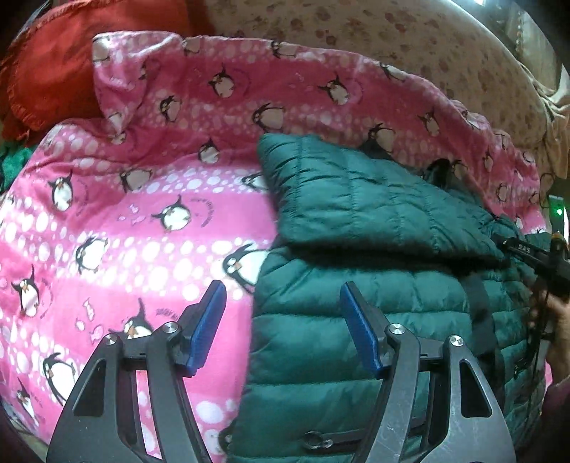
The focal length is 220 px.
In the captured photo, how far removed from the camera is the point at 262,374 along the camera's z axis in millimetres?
112

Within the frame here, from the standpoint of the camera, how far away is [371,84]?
0.274m

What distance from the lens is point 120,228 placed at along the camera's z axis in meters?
0.201

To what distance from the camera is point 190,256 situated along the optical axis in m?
0.186

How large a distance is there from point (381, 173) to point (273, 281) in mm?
174

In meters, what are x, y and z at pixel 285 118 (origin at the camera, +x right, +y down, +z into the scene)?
(0.005, -0.177, 0.304)

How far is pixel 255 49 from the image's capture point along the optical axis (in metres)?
0.238

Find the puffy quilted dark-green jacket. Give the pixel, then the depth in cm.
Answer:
[374, 285], 15.8 cm

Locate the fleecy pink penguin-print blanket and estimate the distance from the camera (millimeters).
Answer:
(124,199), 234 millimeters

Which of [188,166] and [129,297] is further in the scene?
[188,166]

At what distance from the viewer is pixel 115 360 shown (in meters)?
0.052

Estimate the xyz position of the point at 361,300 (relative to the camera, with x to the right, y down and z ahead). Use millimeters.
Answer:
(38, 32, 98)

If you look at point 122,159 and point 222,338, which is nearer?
point 222,338

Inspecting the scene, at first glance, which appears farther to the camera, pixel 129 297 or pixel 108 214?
pixel 108 214

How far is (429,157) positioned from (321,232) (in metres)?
0.314

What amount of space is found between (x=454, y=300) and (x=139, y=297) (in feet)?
0.927

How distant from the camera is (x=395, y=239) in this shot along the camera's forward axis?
17.1 cm

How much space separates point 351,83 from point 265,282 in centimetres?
32.6

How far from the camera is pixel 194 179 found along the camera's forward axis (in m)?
0.269
